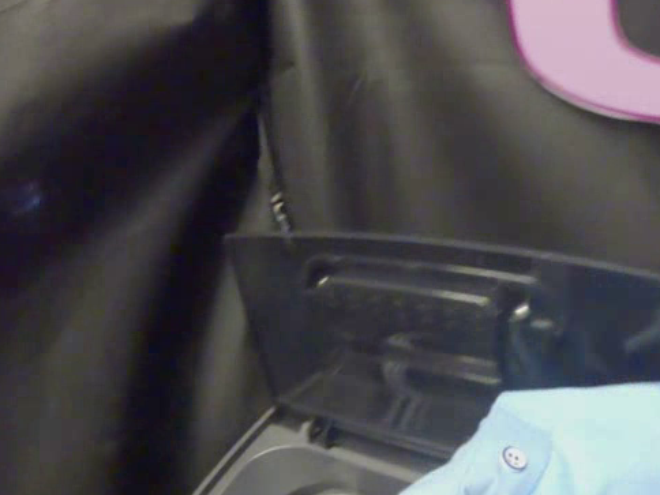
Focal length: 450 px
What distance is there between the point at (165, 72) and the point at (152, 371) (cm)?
around 36.5 cm
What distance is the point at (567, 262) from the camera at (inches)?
around 8.4 in
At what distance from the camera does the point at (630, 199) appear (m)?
around 0.353 m
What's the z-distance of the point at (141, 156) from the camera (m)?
around 0.434 m
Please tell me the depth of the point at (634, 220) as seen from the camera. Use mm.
around 356 mm
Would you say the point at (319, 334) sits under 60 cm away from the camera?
yes
